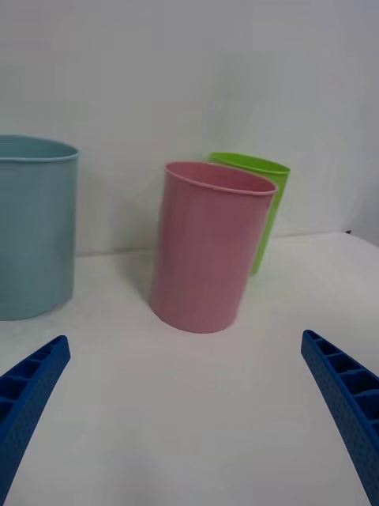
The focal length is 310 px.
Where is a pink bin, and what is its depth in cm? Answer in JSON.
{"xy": [210, 247], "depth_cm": 39.7}
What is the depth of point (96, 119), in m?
0.509
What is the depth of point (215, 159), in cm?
61.0
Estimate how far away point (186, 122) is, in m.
0.586
